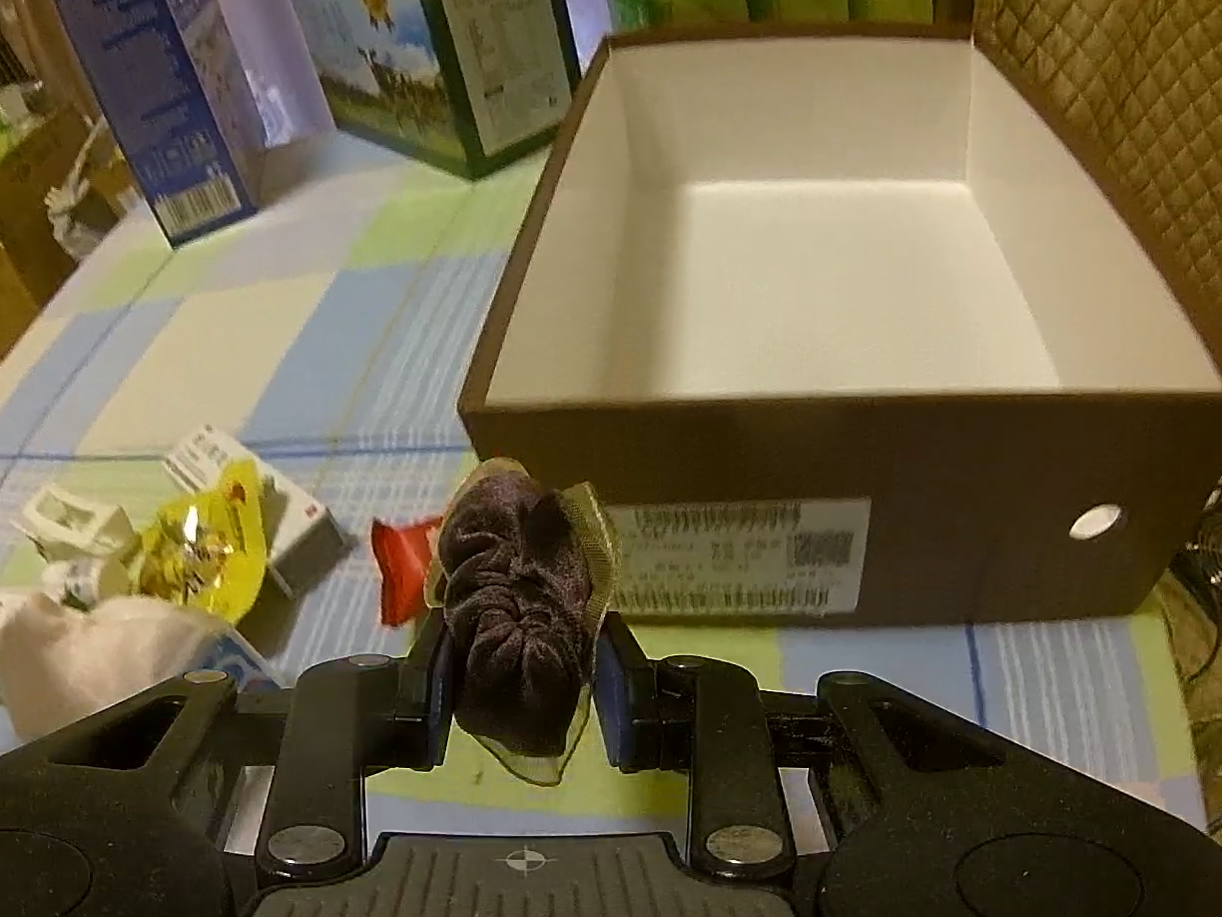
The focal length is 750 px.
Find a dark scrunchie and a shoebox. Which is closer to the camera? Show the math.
Dark scrunchie: pixel (517, 590), depth ≈ 12.7 cm
Shoebox: pixel (862, 343), depth ≈ 35.4 cm
Depths: 12.7 < 35.4
Answer: dark scrunchie
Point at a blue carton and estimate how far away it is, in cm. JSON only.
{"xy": [146, 27], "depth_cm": 48.2}
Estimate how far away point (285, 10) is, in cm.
136.3
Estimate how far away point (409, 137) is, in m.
0.608
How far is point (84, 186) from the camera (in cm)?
108.5
